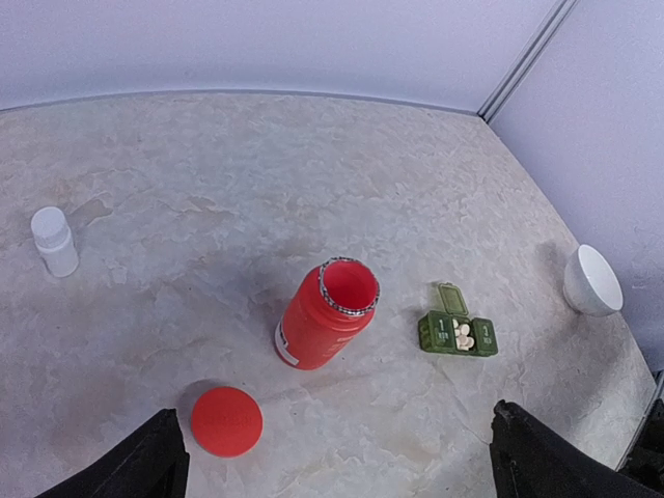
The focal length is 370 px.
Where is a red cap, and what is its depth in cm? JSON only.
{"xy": [226, 419], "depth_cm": 23.1}
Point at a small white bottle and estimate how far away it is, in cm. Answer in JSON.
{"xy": [52, 232], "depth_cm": 21.5}
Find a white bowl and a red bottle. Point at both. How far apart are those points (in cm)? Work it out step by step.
White bowl: at (591, 287), depth ≈ 42.4 cm
Red bottle: at (330, 308), depth ≈ 21.9 cm
Offset in the image plane ≈ 36.5 cm
Depth offset = 42.4 − 21.9 = 20.5 cm
Distance = √(offset in the image plane² + depth offset²) = √(36.5² + 20.5²) = 41.9 cm
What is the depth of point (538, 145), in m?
0.738
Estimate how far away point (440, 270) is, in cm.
42.1
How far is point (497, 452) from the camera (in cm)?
8.9
